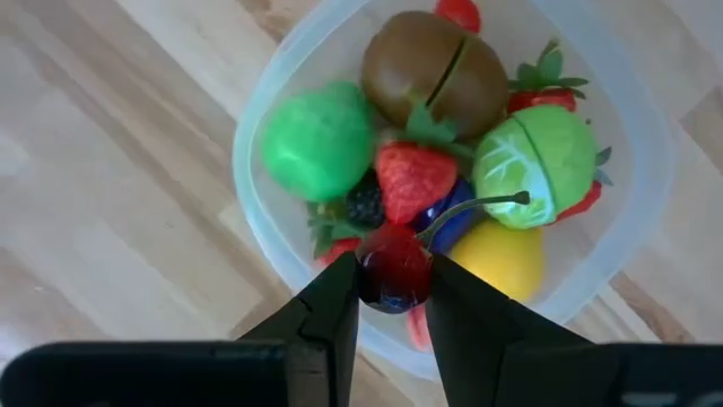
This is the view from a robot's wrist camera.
depth from camera for the produce @ (x=318, y=141)
[meters] 0.146
Kindly provide the distance between the red toy strawberry @ (x=415, y=169) and the produce @ (x=318, y=141). [meters] 0.041
I'm curious how wide the produce @ (x=318, y=141) is. [meters] 0.049
How wide does the dark red fruit @ (x=395, y=259) measure (meters)? 0.018
Okay, the red toy strawberry @ (x=415, y=169) versus the dark red fruit @ (x=395, y=259): which one's closer to the camera? dark red fruit
Check whether the width of the red toy strawberry @ (x=415, y=169) is under 0.01 m. Answer yes or no. no
